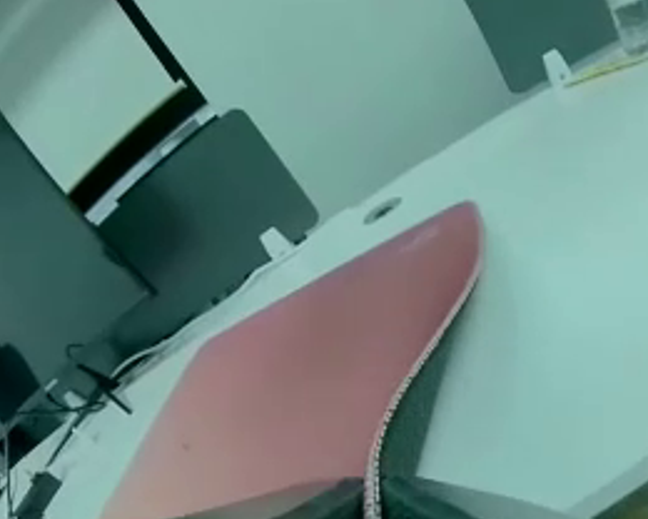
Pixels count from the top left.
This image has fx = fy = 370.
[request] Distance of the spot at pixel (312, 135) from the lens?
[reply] 34.7 inches.
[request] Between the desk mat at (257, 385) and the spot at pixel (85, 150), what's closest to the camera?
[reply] The desk mat at (257, 385).
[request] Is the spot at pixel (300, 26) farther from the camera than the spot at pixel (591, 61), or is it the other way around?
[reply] The spot at pixel (300, 26).
